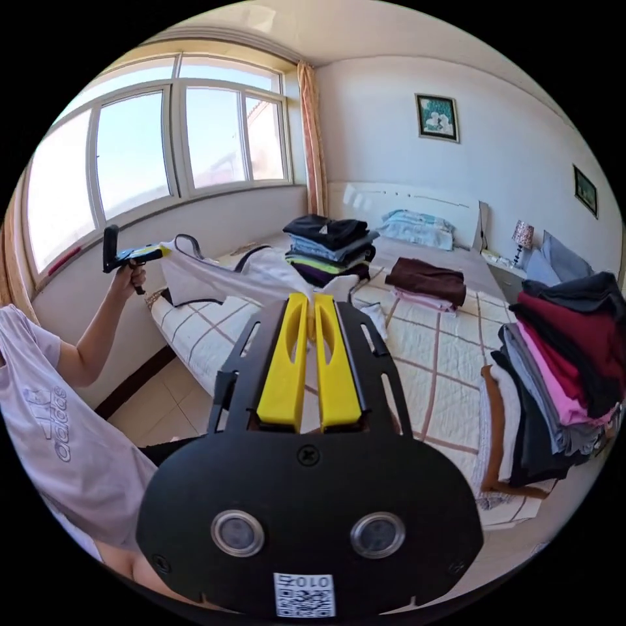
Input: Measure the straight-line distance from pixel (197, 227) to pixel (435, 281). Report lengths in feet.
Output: 5.0
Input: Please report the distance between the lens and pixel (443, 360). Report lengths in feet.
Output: 1.5
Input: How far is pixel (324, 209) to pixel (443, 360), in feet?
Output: 7.1
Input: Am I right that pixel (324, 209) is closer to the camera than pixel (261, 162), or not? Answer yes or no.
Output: No
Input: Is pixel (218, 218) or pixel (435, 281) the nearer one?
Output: pixel (435, 281)
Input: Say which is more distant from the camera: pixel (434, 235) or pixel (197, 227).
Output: pixel (434, 235)
